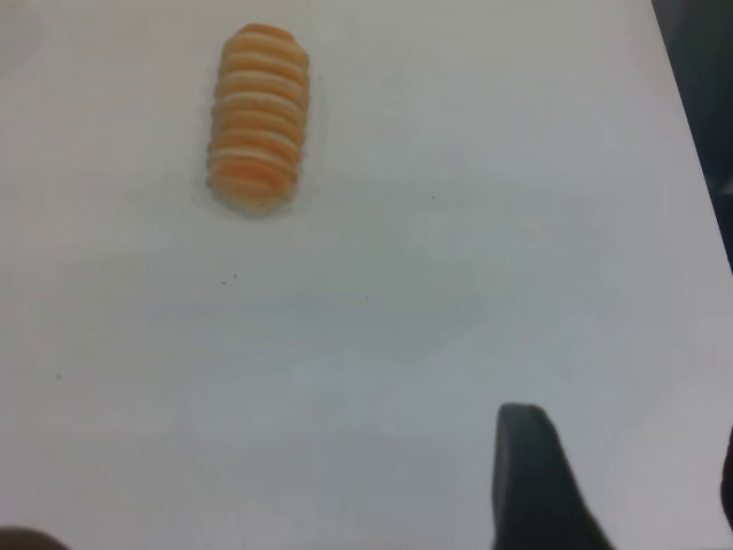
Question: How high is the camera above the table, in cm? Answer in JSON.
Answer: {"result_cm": 41.9}

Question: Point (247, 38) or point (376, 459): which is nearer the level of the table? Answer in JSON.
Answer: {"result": "point (376, 459)"}

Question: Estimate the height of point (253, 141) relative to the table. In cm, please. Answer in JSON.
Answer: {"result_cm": 4.2}

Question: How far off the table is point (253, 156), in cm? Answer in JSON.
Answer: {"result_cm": 4.1}

